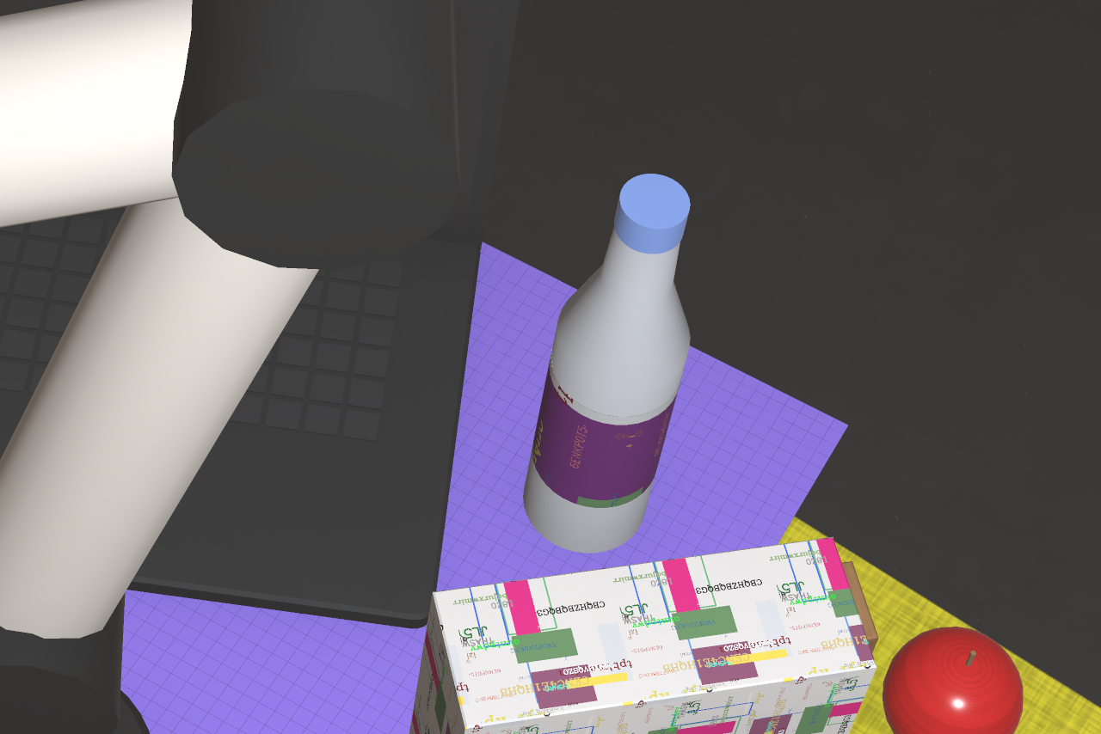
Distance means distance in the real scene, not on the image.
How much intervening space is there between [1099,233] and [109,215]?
1159 millimetres

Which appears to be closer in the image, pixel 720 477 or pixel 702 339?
pixel 720 477

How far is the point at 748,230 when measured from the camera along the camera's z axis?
2.309 meters

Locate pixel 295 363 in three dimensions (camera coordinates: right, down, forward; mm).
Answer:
(-125, -2, 1376)

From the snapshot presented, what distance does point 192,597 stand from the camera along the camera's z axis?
130.3 centimetres

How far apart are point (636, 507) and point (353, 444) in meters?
0.141

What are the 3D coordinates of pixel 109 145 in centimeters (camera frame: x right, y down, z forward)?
(-13.2, -6.6, 84.2)

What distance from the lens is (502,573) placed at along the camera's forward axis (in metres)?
1.335

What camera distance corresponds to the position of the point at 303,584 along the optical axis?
130.4cm

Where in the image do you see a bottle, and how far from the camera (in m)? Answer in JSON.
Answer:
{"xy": [612, 379], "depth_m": 1.234}

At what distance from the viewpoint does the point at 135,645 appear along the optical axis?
50.73 inches

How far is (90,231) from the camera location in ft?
4.622

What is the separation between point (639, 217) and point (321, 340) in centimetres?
26.7

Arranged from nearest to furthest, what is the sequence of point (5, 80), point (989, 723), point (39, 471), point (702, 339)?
point (5, 80) < point (39, 471) < point (989, 723) < point (702, 339)

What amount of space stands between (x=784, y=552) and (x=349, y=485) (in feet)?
0.978

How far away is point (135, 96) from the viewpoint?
0.835 metres

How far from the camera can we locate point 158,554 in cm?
130.4

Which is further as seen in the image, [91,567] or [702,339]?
[702,339]
